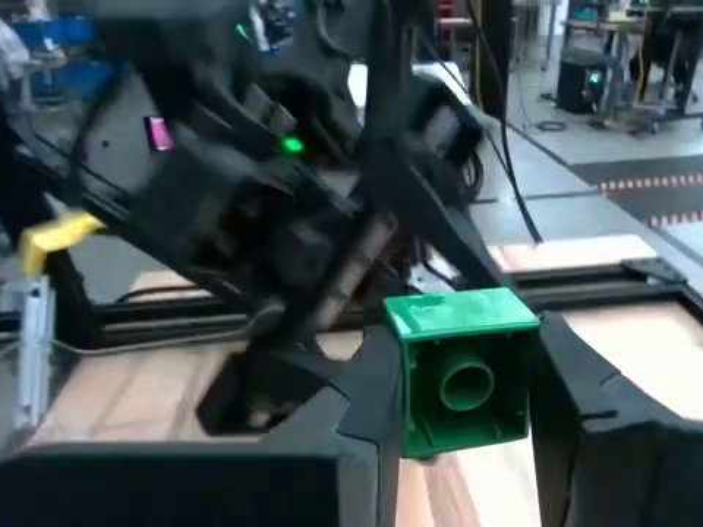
depth at point column 517, row 346: 0.1m
estimated 3D distance, point column 593, row 335 to point column 696, row 109: 5.4m
camera-to-point column 611, row 135 distance: 4.3m
proximity winner point column 593, row 335 vs point column 681, row 73: point column 593, row 335
straight-line distance point column 680, row 131 to point column 517, row 346: 5.4m
point column 696, row 109 z distance from camera: 4.5m
point column 681, row 35 z-depth: 4.1m
point column 611, row 135 distance from point column 681, row 73: 0.9m
